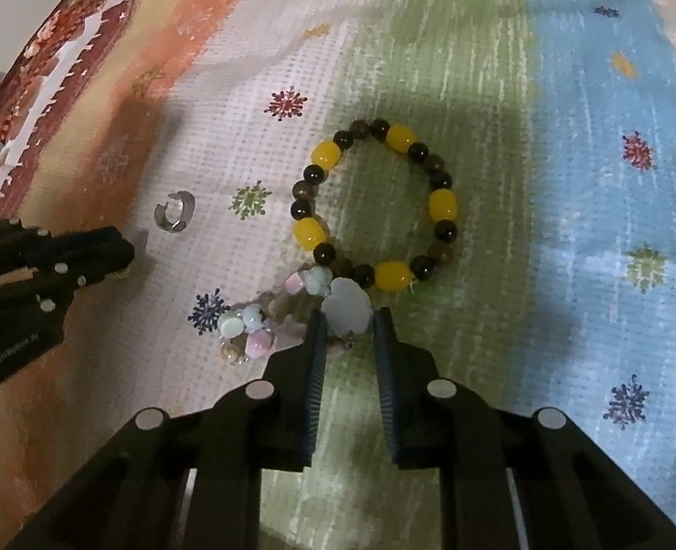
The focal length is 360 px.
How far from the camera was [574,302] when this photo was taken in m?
0.123

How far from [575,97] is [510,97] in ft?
0.122

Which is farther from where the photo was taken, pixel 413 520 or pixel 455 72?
pixel 455 72

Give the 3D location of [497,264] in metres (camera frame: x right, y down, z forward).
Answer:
(0.065, -0.003, 0.136)

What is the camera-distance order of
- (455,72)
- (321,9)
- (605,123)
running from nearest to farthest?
1. (605,123)
2. (455,72)
3. (321,9)

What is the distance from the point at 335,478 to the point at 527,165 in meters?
0.158

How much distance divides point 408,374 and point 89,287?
196 mm

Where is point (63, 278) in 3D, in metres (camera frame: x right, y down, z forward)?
(-0.126, 0.006, 0.130)

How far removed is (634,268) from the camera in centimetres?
11.6

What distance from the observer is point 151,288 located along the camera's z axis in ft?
0.568

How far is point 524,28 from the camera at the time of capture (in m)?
0.156

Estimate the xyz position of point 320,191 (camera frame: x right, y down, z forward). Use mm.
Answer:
(-8, -38, 163)

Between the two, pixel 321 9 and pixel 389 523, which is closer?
pixel 389 523

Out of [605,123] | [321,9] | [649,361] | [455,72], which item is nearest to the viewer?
[649,361]

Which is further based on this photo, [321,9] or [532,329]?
[321,9]

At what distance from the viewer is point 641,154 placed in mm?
123

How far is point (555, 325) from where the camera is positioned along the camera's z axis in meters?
0.124

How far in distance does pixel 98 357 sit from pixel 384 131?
198 mm

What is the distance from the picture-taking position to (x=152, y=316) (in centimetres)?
16.8

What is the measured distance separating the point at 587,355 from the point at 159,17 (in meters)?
0.423

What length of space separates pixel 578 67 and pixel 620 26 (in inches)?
2.85

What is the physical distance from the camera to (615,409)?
107mm

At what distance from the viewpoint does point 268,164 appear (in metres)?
0.175
